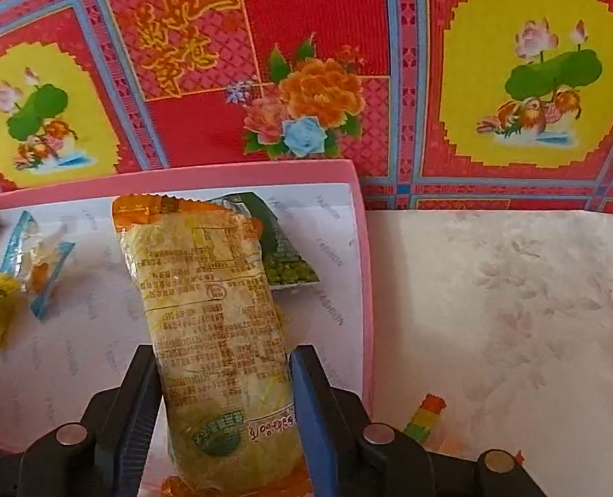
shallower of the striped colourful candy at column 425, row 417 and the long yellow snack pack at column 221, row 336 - The long yellow snack pack.
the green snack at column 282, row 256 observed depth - 0.192 m.
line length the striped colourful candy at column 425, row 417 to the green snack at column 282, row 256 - 0.097 m.
